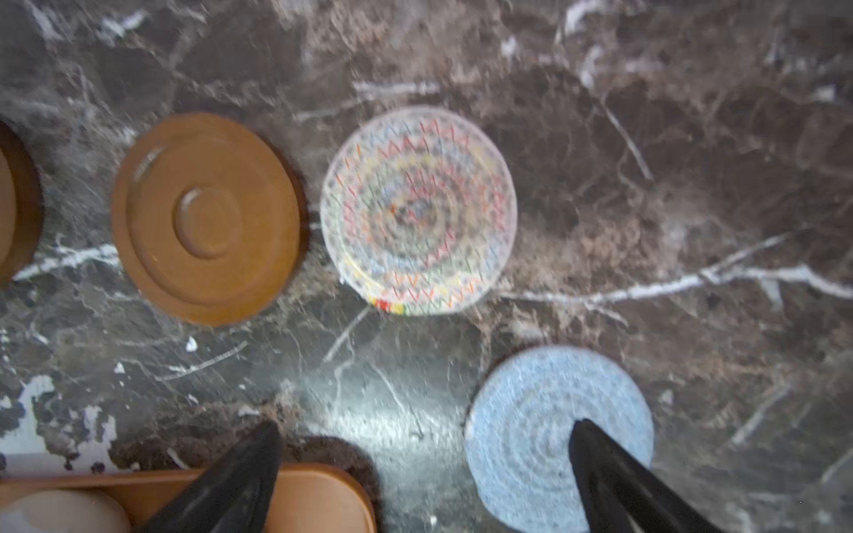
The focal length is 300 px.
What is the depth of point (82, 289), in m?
0.19
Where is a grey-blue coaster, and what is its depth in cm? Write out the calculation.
Position in the image: (555, 385)
Opposite edges: (486, 508), (619, 367)
Span in the image = √((619 − 486)² + (508 − 367)²) = 194 px
Physical span ≈ 10.9 cm
Depth = focal length × physical span / span in the image = 300 × 10.9 / 194 = 16.9 cm
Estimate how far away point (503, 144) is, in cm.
16.2
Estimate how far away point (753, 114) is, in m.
0.15
